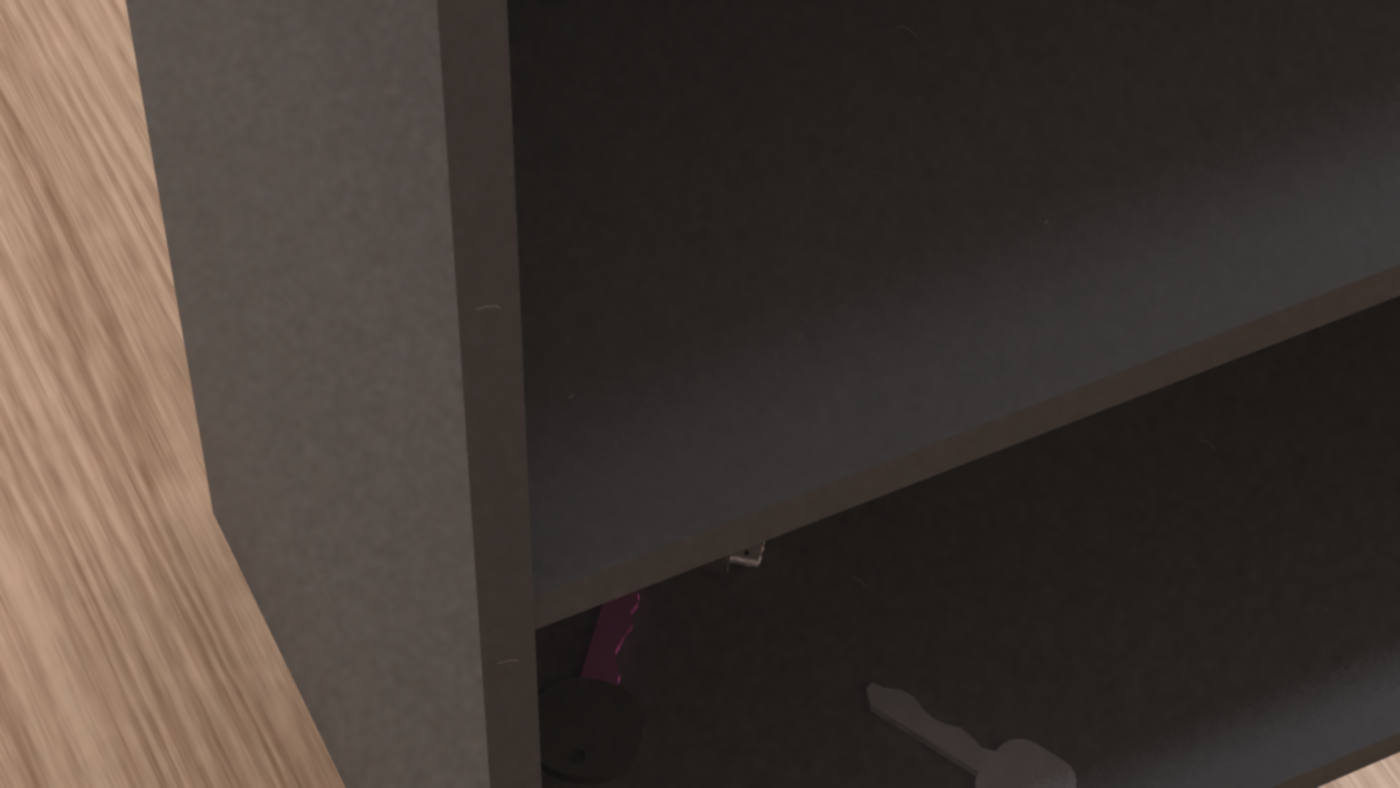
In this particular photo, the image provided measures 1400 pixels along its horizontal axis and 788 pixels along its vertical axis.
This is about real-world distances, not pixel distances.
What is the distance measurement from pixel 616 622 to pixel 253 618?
84mm

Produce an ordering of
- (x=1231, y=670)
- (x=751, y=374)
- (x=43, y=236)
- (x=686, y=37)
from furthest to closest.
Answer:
(x=43, y=236) → (x=1231, y=670) → (x=686, y=37) → (x=751, y=374)

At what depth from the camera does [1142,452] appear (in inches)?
31.17

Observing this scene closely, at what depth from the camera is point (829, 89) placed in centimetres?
61.7

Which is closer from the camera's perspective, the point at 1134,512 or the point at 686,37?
the point at 686,37

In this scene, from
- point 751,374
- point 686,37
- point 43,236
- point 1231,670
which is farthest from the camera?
point 43,236

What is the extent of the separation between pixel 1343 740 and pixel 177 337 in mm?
293

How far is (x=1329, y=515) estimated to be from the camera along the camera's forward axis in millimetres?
781

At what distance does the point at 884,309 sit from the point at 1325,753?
0.690ft

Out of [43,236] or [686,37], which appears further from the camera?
[43,236]

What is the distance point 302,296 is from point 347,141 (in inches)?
3.24

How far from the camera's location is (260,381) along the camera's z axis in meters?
0.662

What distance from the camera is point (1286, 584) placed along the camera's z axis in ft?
2.524

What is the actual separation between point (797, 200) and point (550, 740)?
7.18 inches

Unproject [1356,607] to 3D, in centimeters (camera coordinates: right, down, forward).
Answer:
(14.9, 4.8, 76.6)

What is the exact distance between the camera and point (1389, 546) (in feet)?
2.546

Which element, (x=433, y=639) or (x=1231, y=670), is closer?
(x=433, y=639)

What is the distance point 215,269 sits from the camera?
2.185 ft

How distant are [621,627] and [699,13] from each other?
178 millimetres

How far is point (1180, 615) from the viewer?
0.764 meters

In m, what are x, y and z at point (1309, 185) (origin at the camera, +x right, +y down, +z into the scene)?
(0.109, -0.037, 0.604)

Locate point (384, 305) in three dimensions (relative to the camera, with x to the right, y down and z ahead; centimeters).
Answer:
(-4.9, -1.4, 52.8)

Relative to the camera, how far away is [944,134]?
2.004 ft
